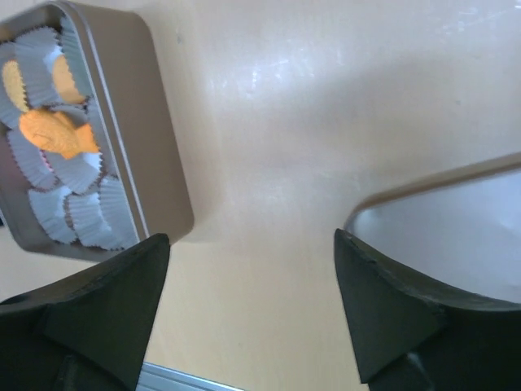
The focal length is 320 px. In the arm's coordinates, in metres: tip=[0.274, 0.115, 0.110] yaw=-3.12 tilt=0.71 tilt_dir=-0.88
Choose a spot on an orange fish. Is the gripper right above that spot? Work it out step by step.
Orange fish: at (47, 129)
Where the gripper would land: (312, 189)
Gap right in the picture ≈ -0.213 m
Gap up in the picture ≈ 0.036 m
Picture right, in the arm's axes = (cos(yaw), sin(yaw)) = (cos(-3.12), sin(-3.12)) = (-1.000, -0.022)
Picture up, in the arm's axes = (-sin(yaw), cos(yaw)) = (0.022, -1.000)
Move = gap right * picture right + gap up * picture up = -0.213 * (-1.000, -0.022) + 0.036 * (0.022, -1.000) = (0.214, -0.031) m
Goal = tip + move = (0.274, 0.115) + (0.214, -0.031) = (0.488, 0.084) m
Length of the move = sqrt(0.214^2 + (-0.031)^2) = 0.216 m
Lined up (within 0.02 m)? 0.216 >= 0.02, so no
